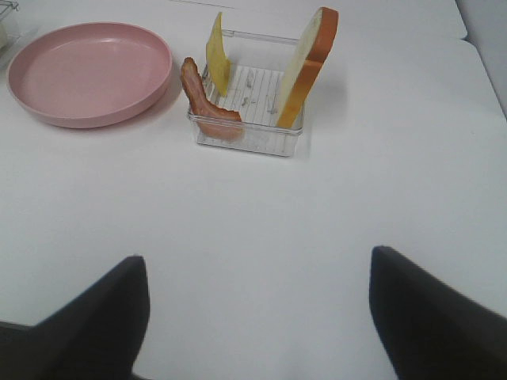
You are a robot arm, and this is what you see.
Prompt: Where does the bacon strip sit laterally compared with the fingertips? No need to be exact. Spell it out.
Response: Left five centimetres

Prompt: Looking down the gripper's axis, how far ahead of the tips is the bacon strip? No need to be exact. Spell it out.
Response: Thirty-five centimetres

